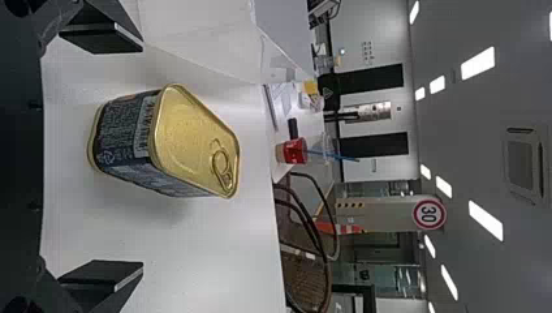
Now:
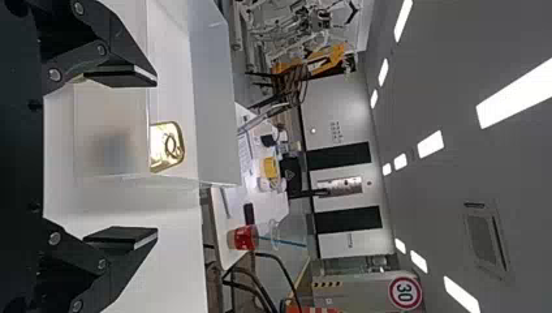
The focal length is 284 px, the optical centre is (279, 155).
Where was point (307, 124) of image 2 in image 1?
[336, 44]
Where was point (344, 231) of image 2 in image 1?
[369, 157]
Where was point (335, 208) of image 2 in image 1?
[361, 133]
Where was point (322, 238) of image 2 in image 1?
[346, 162]
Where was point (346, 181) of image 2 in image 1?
[375, 107]
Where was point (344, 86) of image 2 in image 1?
[380, 0]
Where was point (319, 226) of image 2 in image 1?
[344, 151]
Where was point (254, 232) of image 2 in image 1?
[303, 146]
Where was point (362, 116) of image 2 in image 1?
[398, 35]
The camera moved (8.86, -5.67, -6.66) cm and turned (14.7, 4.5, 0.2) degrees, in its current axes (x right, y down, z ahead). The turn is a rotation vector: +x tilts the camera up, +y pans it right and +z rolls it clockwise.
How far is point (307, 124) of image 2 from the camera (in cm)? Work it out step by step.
Same point in image 1: (336, 44)
Lens distortion: small
Without the rotation = (336, 44) rotated by (-14.7, -4.5, -0.2) degrees = (310, 123)
Disparity in x = 310 - 307 = 3 px, too small to triangulate
Depth ≈ 798.1 cm
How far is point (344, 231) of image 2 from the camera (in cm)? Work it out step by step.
Same point in image 1: (369, 157)
Lens distortion: small
Without the rotation = (369, 157) rotated by (-14.7, -4.5, -0.2) degrees = (348, 231)
Disparity in x = 348 - 344 = 4 px, too small to triangulate
Depth ≈ 778.6 cm
